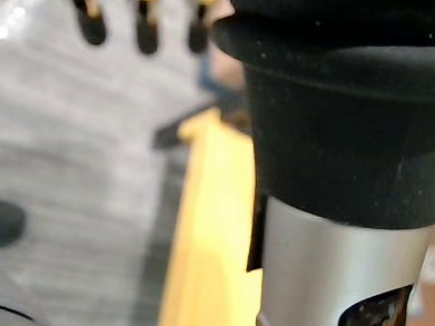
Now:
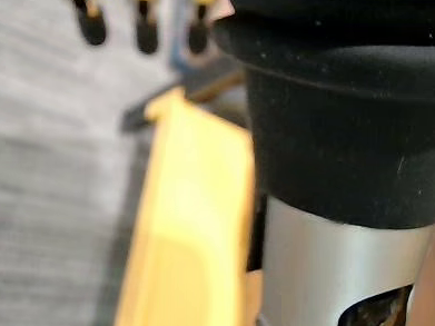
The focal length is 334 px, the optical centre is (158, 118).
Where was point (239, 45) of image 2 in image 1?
on the gripper
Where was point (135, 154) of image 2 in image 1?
[165, 171]
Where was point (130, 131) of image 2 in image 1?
[161, 149]
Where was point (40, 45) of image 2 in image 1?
[78, 65]
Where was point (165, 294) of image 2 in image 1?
[205, 314]
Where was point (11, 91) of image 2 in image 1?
[51, 110]
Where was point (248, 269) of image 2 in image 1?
on the gripper
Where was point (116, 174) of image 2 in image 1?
[147, 190]
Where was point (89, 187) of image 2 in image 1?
[122, 203]
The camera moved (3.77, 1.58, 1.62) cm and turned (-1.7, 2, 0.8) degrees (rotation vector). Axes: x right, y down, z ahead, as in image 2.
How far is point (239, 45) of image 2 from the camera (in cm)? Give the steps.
In image 1: it moves with the camera, so can't triangulate
Depth ≈ 5.9 cm
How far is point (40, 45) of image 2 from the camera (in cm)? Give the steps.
In image 1: (78, 65)
Lens distortion: small
With the camera's turn undone = (78, 65) rotated by (1.7, -2, -0.8) degrees = (64, 55)
Shift in x = 64 − 40 = 24 px
Pixels from centre = 64 − 158 = -94 px
Depth = (focal length × move right − pixels from centre × move ahead) / shift = (334 × 3.77 − (-94) × 1.62) / 24 = (1259.18 − (-152.28)) / 24 = 1411.46 / 24 = 58.8 cm
